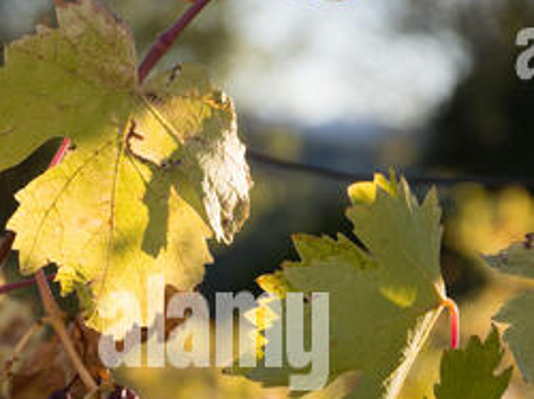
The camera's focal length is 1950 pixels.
dist the grape leaf at x=112, y=161 to the spot at x=195, y=205: 0.022 m
dist the spot at x=423, y=291 to the spot at x=191, y=205: 0.058 m
distance from camera to the grape leaf at x=112, y=161: 0.450 m
distance from camera to the spot at x=195, y=205: 0.450 m
the spot at x=191, y=205 depth (from camera): 0.455 m
